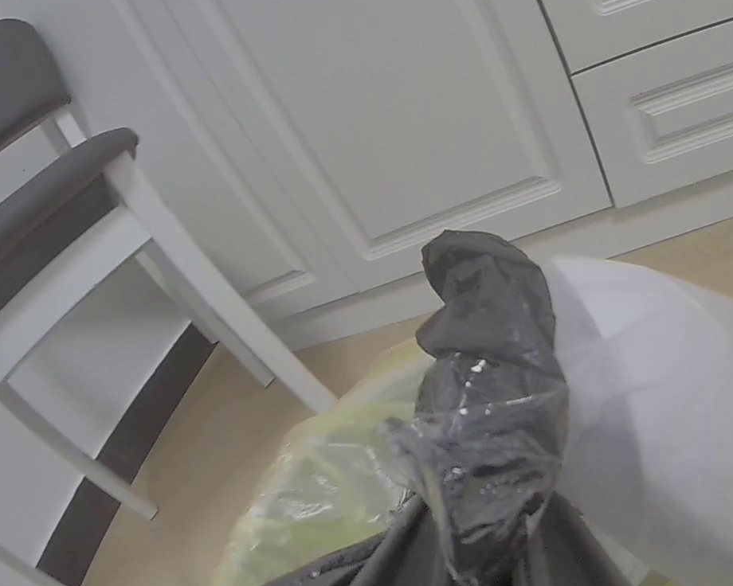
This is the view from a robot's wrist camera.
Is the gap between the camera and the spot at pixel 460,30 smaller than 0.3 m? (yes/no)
no
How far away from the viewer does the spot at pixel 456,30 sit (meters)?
0.384 m
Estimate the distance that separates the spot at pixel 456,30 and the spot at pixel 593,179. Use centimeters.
24.2 cm
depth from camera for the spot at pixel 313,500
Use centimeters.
19.0 cm
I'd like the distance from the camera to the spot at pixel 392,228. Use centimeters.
57.5 cm
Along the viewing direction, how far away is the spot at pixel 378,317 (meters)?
0.704 m
